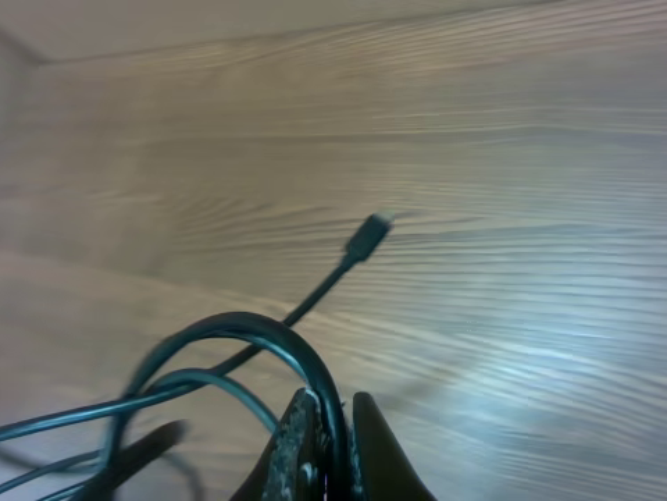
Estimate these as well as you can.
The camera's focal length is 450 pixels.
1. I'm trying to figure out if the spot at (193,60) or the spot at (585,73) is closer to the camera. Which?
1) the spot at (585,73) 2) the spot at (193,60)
1
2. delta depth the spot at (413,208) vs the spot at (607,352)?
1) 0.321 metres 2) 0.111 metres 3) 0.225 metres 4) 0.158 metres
2
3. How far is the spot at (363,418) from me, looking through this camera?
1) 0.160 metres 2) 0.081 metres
2
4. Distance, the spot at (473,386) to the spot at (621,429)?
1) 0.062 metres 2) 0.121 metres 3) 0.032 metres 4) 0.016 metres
2
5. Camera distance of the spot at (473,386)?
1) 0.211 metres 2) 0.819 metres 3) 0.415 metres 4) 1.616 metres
3
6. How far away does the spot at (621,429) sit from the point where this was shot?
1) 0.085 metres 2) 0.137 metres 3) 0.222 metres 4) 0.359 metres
4
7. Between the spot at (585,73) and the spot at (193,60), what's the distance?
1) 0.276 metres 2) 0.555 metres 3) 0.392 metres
2
